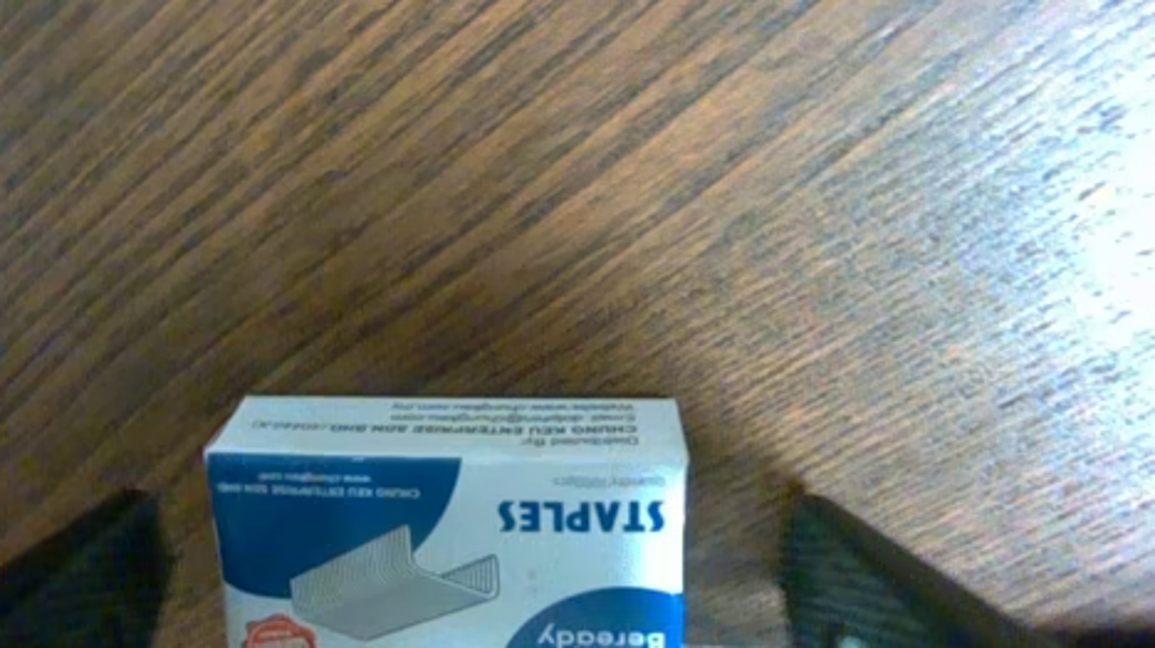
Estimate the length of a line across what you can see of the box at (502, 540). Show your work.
Actual size ≈ 5.0 cm
Edge pixels: (218, 540), (681, 540)
Size in pixels = 681 - 218 = 463 px
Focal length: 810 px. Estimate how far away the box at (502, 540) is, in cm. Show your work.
Depth = focal length * actual size / size in pixels = 810 * 5.0 / 463 = 8.7 cm
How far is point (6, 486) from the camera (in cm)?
10.9
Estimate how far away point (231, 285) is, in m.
0.10
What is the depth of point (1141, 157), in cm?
7.9
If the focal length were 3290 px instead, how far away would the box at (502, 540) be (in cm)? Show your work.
Depth = focal length * actual size / size in pixels = 3290 * 5.0 / 463 = 35.5 cm
